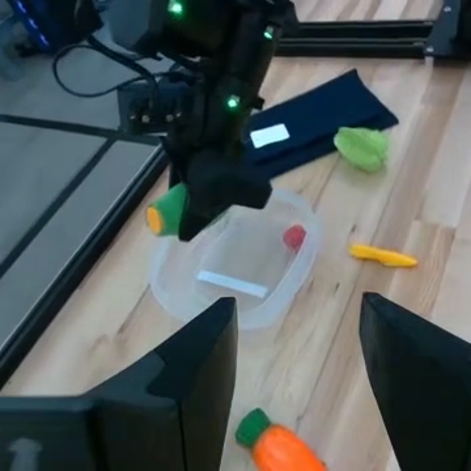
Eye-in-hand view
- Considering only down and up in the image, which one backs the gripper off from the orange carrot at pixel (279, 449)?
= up
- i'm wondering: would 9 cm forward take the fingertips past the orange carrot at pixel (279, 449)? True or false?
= False
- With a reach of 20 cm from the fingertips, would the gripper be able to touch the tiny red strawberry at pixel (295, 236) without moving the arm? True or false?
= False
